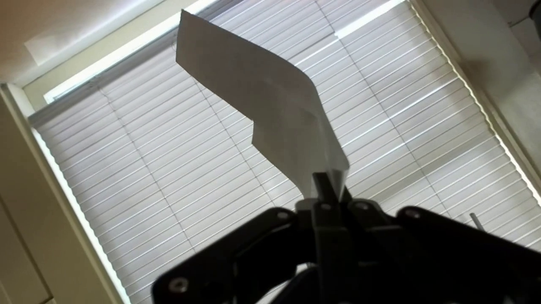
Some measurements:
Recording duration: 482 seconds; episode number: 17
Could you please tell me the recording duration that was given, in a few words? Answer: 482 seconds
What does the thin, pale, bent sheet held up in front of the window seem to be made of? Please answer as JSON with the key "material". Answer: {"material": "paper"}
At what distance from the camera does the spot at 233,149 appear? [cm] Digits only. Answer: 68.1
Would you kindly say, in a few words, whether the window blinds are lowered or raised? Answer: Lowered over the window
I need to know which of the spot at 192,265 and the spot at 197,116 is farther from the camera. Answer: spot at 197,116
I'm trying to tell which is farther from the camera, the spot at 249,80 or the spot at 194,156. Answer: spot at 194,156
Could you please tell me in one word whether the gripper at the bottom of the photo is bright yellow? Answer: Black
